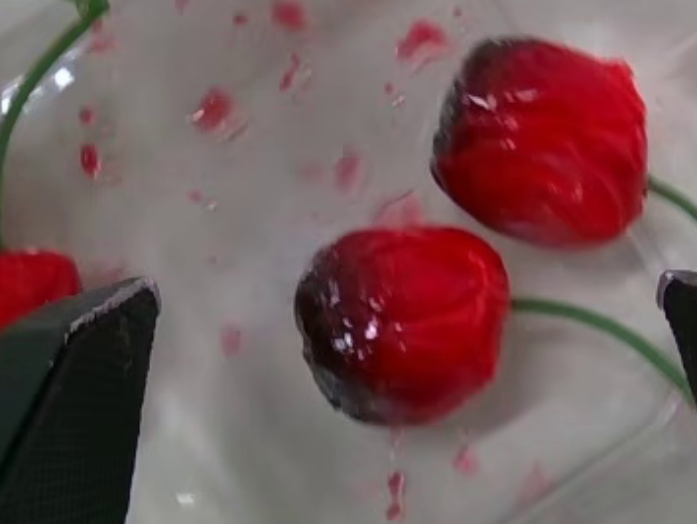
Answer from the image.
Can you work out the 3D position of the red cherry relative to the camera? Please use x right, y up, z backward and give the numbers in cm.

(0.8, -1.0, -10.3)

